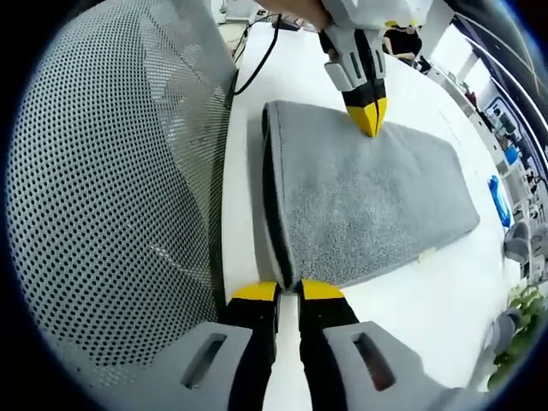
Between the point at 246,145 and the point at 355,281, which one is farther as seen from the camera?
the point at 246,145

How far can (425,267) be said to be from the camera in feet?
0.466

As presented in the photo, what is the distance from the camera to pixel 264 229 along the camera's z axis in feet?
0.457

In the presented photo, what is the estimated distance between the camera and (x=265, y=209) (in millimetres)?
135

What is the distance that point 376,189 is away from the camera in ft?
0.497

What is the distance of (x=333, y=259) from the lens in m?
0.122

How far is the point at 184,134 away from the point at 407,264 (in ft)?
0.775

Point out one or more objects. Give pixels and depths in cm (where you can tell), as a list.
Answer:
- towel (367,205): 14.2 cm
- black cable (265,58)

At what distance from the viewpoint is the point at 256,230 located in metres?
0.138

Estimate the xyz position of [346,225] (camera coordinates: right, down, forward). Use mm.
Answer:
(49, 20, 134)

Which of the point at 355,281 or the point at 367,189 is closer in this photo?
the point at 355,281

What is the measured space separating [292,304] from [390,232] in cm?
10.1

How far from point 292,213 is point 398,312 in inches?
5.51

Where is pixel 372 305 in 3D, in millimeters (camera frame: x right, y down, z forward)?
(76, 91, 122)

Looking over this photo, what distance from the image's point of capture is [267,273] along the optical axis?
0.125 m

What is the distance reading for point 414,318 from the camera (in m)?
0.117

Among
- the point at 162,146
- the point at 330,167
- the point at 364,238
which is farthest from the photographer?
the point at 330,167

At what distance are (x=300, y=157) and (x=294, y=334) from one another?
0.469 feet
